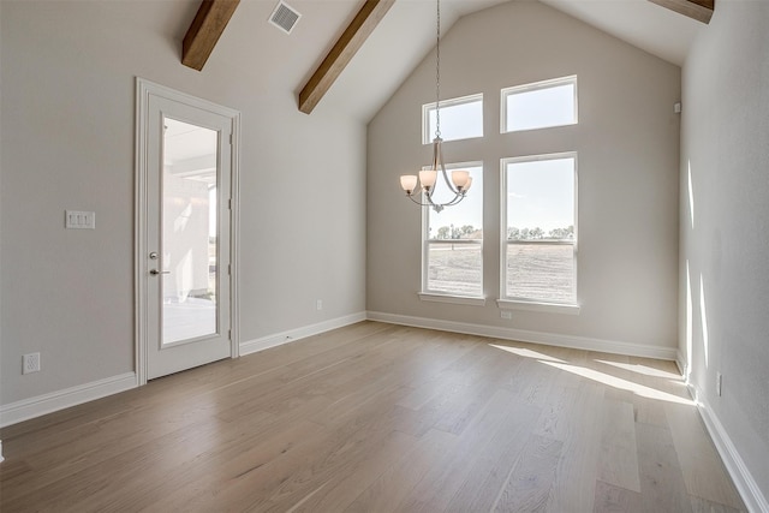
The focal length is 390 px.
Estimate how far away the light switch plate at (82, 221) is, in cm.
290.8
